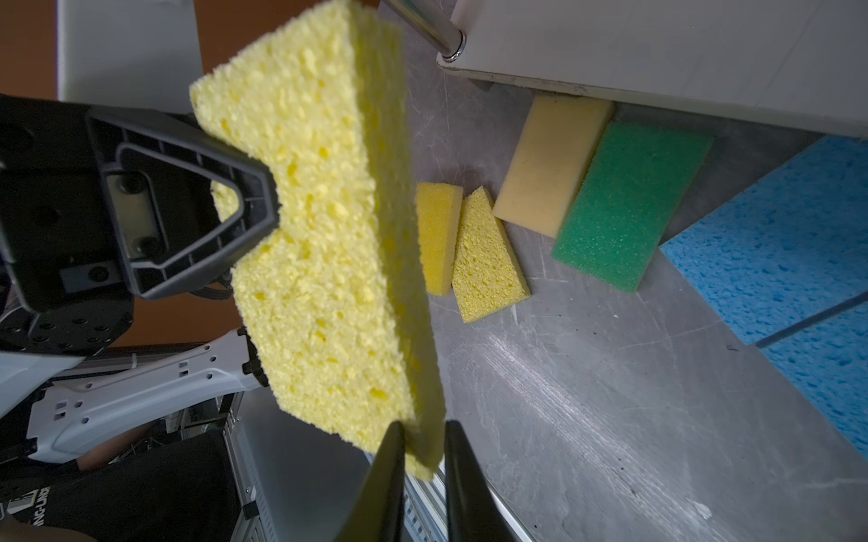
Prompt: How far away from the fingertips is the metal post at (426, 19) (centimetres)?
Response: 31.2

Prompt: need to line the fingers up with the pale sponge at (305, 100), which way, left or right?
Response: left

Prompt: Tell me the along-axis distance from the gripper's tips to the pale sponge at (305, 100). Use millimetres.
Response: 22

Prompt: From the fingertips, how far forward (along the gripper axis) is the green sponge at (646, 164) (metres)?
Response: 0.173

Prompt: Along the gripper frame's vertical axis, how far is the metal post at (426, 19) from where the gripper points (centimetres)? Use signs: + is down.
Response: -14.7

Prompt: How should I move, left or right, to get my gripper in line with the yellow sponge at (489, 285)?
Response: right

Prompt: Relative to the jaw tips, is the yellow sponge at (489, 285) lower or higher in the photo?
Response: Higher

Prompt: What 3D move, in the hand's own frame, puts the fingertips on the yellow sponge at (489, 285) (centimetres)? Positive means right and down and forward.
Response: 7.1, 7.4, 21.0

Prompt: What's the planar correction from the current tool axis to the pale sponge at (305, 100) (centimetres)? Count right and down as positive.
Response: -2.8, -8.7

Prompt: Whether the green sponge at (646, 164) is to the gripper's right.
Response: Yes

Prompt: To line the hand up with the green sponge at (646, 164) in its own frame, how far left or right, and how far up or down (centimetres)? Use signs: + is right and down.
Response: 17.1, -4.6

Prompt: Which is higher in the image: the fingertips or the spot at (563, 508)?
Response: The fingertips

